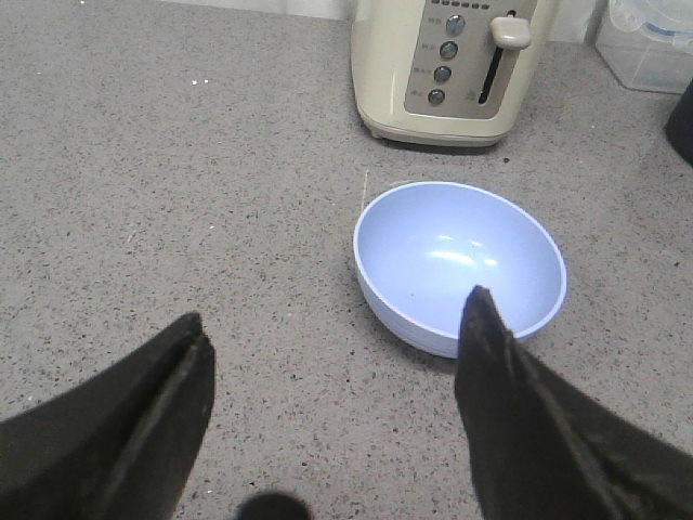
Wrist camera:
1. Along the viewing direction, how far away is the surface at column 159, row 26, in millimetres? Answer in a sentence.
The surface at column 159, row 26 lies at roughly 620 mm from the camera.
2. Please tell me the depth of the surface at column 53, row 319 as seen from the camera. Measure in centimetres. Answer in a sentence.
The range from the camera to the surface at column 53, row 319 is 33.4 cm.
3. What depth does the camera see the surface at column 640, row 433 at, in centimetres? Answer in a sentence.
Measured from the camera, the surface at column 640, row 433 is 7.3 cm away.
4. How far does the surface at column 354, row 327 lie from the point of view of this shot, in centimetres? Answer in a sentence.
The estimated depth of the surface at column 354, row 327 from the camera is 35.3 cm.
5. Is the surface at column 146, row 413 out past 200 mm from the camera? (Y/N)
N.
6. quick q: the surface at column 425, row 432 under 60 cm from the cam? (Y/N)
Y.
